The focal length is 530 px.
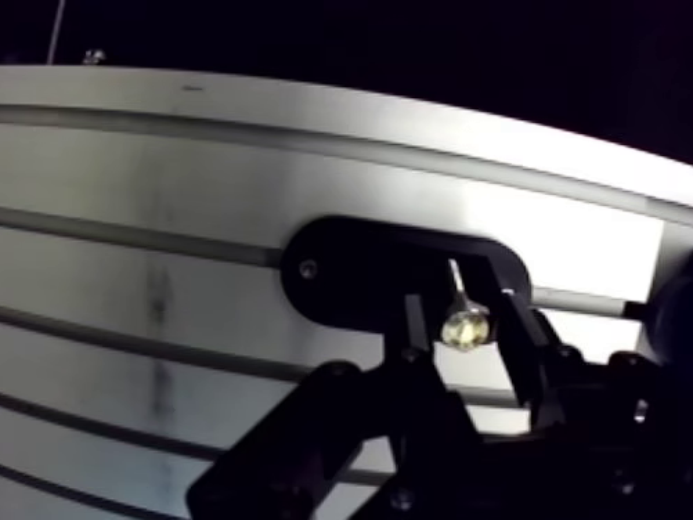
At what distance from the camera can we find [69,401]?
0.773 feet

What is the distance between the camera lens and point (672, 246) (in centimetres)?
21.8

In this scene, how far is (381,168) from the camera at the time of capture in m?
0.214

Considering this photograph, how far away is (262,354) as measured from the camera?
229 millimetres

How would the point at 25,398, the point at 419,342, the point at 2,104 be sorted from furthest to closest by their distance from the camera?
the point at 25,398, the point at 2,104, the point at 419,342

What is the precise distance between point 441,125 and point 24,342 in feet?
0.738

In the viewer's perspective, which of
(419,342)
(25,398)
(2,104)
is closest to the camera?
(419,342)

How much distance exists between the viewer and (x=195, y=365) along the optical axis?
0.759 feet

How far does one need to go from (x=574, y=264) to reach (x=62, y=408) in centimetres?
25.8

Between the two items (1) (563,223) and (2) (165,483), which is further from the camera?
(2) (165,483)

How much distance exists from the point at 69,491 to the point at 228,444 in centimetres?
11.0

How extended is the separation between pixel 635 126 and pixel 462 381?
0.142 metres

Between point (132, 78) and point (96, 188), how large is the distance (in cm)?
5.1

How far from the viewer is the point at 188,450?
0.242 metres

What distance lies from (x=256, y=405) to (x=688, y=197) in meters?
0.226

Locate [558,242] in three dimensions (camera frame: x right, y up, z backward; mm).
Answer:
(92, 8, -219)

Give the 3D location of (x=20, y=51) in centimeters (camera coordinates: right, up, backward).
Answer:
(-15.9, 10.0, -20.7)

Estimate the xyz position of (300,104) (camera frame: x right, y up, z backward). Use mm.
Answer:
(-19, 63, -210)

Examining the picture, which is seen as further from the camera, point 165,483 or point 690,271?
point 165,483

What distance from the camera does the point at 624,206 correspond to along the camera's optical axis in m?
0.221

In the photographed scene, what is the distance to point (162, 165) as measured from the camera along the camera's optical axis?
0.215 meters

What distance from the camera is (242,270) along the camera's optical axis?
222mm
